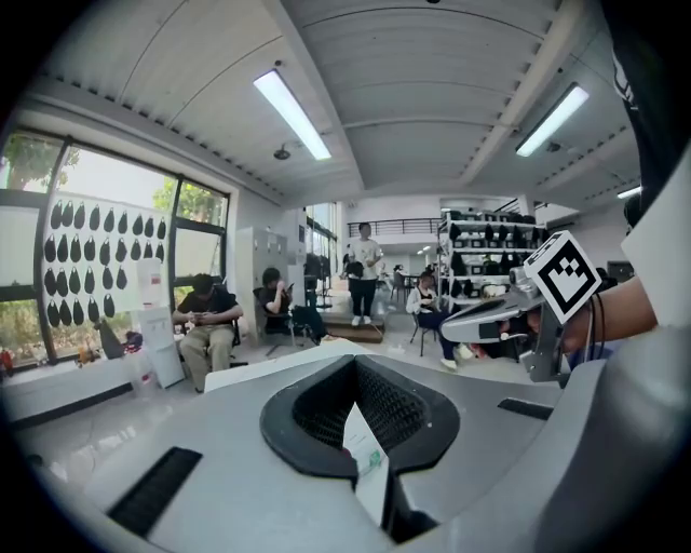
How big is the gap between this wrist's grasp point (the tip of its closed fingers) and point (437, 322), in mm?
2072

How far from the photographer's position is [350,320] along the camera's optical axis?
3086mm

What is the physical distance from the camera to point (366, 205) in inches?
233.60

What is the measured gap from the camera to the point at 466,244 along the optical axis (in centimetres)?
224.2

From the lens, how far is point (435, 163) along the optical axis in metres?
2.229

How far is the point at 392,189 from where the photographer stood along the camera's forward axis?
113.56 inches

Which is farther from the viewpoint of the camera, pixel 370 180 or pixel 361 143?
pixel 370 180

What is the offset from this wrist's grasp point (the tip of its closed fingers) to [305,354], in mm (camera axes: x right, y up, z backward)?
(-230, -331, -622)

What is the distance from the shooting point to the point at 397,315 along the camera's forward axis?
11.835 feet

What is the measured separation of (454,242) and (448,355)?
5.376 ft

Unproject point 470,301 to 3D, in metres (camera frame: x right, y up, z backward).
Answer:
(1.827, -0.404, -2.170)

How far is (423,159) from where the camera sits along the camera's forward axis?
2152 millimetres

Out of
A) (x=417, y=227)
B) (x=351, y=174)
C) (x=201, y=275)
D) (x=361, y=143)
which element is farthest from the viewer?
(x=417, y=227)

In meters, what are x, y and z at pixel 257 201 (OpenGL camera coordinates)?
(-1.818, 1.448, -2.777)

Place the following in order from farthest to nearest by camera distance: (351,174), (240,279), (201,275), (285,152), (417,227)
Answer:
(417,227), (351,174), (240,279), (285,152), (201,275)

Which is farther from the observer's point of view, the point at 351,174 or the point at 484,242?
the point at 351,174

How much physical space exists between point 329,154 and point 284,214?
2.383 m

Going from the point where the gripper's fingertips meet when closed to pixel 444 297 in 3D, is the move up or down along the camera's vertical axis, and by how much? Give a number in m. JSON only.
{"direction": "down", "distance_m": 0.325}

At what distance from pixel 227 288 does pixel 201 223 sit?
1.138 meters

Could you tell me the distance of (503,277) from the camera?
2085 millimetres

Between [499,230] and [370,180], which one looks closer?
[499,230]

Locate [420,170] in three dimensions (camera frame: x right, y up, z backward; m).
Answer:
(1.230, 1.868, -2.472)

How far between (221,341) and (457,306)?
294.4cm

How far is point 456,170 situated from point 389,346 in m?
3.236

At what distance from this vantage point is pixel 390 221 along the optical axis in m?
5.998

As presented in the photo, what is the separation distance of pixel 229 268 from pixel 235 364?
1.558 m

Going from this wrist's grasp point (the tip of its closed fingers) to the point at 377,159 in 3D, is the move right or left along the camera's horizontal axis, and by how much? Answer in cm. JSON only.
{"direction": "right", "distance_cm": 40.9}
